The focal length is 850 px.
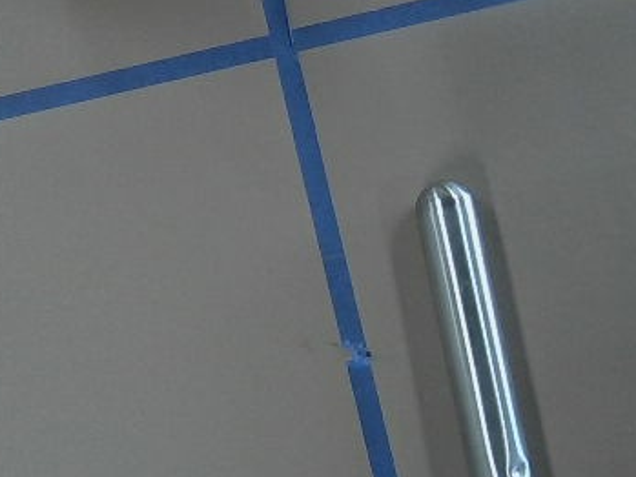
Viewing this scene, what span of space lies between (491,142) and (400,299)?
7.7 cm

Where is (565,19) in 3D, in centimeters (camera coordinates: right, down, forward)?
(10.6, -9.4, 37.3)

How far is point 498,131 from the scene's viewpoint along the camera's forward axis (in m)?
0.369

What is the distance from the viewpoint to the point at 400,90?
14.48 inches

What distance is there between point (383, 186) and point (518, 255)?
0.064m

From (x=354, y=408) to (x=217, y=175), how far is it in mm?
115

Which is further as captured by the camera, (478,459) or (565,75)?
(565,75)

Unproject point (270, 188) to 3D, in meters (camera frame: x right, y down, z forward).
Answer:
(-0.020, -0.021, 0.363)

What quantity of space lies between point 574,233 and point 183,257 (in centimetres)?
16.7

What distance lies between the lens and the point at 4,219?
35.6 cm

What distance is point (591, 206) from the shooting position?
369 millimetres

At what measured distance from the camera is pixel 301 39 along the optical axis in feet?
1.203

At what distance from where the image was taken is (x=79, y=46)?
0.361m

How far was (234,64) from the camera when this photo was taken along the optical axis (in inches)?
14.35

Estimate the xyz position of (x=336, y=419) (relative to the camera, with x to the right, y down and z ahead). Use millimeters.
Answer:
(8, 77, 359)

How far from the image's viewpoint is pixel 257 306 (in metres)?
0.360

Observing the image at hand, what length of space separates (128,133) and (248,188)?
57 mm

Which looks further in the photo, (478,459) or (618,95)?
(618,95)

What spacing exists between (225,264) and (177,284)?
22 mm

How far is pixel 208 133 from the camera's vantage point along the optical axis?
0.362 meters
